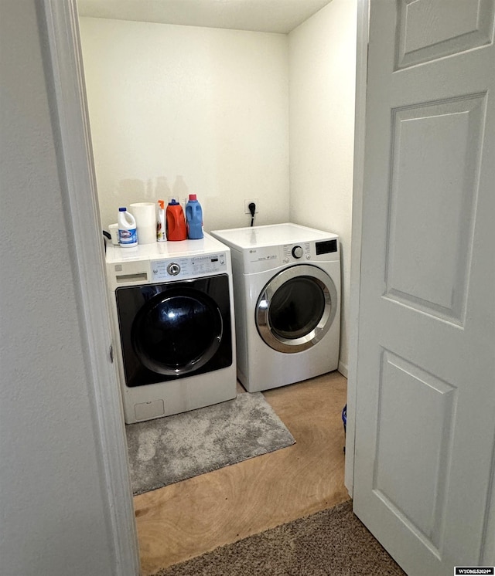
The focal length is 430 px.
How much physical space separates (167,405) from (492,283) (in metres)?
1.89

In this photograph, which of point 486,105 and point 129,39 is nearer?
point 486,105

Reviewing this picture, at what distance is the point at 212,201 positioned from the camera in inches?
118

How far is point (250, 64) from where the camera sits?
9.41 feet

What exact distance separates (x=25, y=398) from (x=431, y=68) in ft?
4.24

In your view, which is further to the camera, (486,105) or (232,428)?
(232,428)

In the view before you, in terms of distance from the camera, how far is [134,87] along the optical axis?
2.64 meters

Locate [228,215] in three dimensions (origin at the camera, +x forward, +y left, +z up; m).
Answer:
(3.07, 0.14, 0.52)

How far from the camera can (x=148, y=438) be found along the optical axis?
89.5 inches

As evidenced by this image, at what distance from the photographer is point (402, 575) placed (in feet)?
4.75

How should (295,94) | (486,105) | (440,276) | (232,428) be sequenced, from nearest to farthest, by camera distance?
(486,105) < (440,276) < (232,428) < (295,94)

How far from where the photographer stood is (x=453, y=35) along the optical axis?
1.04m

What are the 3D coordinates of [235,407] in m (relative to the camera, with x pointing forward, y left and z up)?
(2.52, 0.07, -0.70)

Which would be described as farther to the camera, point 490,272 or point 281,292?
point 281,292

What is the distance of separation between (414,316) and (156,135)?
6.97 ft

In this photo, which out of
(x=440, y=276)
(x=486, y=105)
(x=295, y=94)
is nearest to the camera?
(x=486, y=105)

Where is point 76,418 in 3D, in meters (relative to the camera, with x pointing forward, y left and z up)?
(1.06, 0.42, -0.32)

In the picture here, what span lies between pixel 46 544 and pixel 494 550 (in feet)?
3.74

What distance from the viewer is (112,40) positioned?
8.37ft

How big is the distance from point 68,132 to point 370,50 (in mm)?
953

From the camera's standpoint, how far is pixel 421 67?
1141mm

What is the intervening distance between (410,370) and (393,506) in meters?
0.52

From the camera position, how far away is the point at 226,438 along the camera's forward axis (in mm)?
2252
